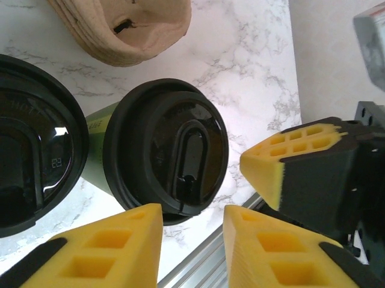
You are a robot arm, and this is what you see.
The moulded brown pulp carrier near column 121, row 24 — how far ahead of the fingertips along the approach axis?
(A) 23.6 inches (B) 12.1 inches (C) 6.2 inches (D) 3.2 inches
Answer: C
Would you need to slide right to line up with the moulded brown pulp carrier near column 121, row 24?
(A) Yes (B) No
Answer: B
